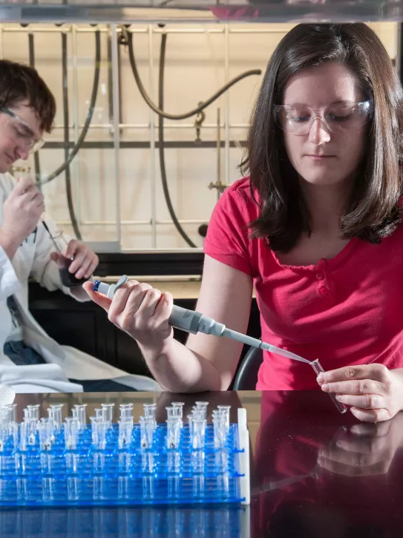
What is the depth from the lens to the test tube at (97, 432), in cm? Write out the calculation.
Edge pixels: (97, 409), (100, 449)
Actual size across the line of sight ≈ 4.0 cm
Size in pixels = √((100 - 97)² + (449 - 409)²) = 40 px
Focal length ≈ 790 px
Distance = focal length · actual size / size in pixels = 790 · 4.0 / 40 = 79.0 cm
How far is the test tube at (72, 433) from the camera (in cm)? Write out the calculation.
Edge pixels: (71, 417), (72, 449)
Actual size across the line of sight ≈ 3.2 cm
Size in pixels = √((72 - 71)² + (449 - 417)²) = 32 px
Distance = focal length · actual size / size in pixels = 790 · 3.2 / 32 = 79.0 cm
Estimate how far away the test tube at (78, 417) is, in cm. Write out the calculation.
Edge pixels: (79, 404), (79, 430)
Actual size across the line of sight ≈ 2.9 cm
Size in pixels = 430 - 404 = 26 px
Distance = focal length · actual size / size in pixels = 790 · 2.9 / 26 = 88.1 cm
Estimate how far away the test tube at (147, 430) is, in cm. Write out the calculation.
Edge pixels: (146, 416), (148, 448)
Actual size across the line of sight ≈ 3.2 cm
Size in pixels = √((148 - 146)² + (448 - 416)²) = 32 px
Distance = focal length · actual size / size in pixels = 790 · 3.2 / 32 = 79.0 cm
